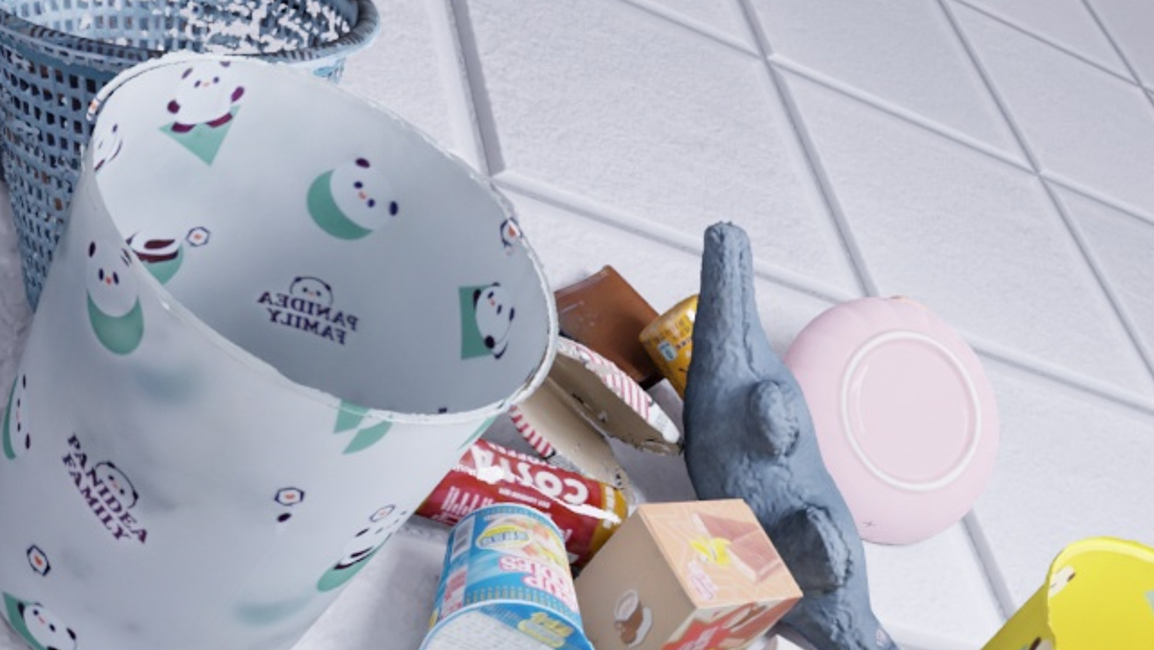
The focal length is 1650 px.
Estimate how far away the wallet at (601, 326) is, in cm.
122.8
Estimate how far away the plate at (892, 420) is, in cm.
124.5
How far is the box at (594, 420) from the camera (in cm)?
106.8
